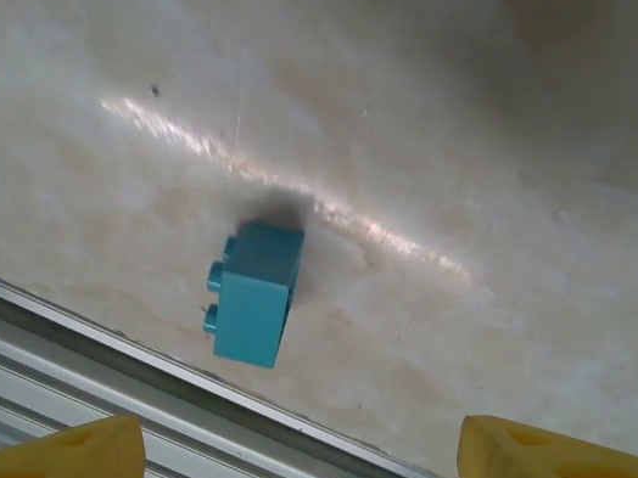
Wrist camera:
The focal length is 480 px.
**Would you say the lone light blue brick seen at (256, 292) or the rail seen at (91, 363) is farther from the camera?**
The rail lies farther out.

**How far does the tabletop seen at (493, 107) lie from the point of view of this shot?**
Close to 132 millimetres.

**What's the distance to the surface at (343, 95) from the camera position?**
I'd say 135 millimetres.

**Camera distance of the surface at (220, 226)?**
Estimated at 159 millimetres.

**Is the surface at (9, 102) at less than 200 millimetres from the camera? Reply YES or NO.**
YES

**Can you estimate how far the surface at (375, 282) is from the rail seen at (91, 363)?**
Estimated: 133 millimetres.

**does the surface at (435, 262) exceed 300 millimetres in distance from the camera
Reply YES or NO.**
NO

